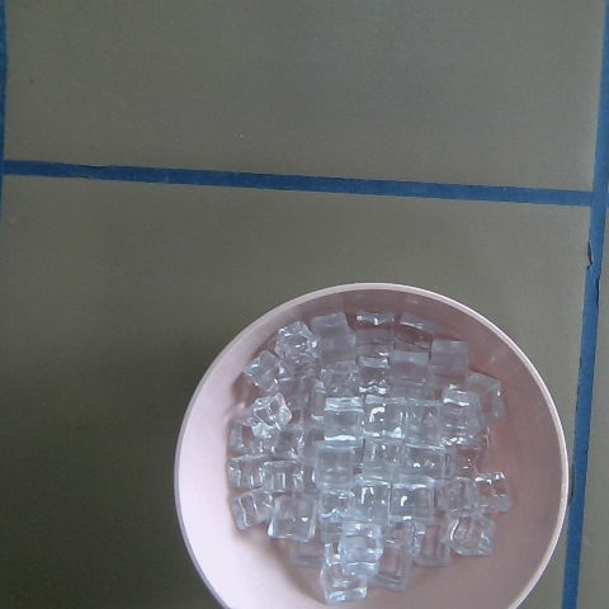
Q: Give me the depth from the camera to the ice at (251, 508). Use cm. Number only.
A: 34.5
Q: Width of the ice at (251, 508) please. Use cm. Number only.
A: 2.4
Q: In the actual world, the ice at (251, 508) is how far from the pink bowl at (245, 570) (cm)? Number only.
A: 3.3
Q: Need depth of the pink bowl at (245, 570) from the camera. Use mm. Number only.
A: 331
